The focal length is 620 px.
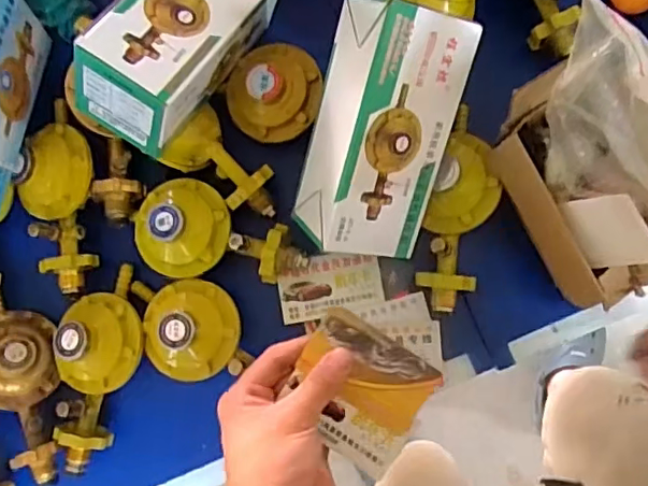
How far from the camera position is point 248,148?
541 millimetres

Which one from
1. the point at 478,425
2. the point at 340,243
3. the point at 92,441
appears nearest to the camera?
the point at 340,243

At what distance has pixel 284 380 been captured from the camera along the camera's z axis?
0.426 meters

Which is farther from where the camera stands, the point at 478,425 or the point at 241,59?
the point at 478,425

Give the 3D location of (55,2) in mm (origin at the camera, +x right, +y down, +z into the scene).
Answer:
(-242, -216, 558)

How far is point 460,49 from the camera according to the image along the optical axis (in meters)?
0.431

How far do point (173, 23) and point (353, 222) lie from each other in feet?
0.630

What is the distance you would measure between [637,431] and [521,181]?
0.279 m

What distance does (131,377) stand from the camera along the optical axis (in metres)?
0.519

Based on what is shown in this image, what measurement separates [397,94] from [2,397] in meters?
0.407

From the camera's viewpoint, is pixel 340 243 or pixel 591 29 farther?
pixel 340 243

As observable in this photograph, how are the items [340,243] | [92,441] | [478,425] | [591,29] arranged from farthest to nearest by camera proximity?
[478,425] → [92,441] → [340,243] → [591,29]

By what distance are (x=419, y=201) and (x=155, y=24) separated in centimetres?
23.0

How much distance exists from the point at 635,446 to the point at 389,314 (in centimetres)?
26.1

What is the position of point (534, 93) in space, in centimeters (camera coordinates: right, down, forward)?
(14.7, -10.4, 43.2)

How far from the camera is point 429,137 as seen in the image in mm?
450

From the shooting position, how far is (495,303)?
0.522 m

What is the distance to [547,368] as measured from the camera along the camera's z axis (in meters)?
1.154

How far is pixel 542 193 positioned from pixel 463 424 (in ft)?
2.780

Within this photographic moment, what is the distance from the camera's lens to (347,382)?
1.331ft

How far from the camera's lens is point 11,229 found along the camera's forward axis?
554mm

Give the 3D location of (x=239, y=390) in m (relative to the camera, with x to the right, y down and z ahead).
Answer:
(-0.056, 0.098, 0.412)

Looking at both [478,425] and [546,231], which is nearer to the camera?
[546,231]
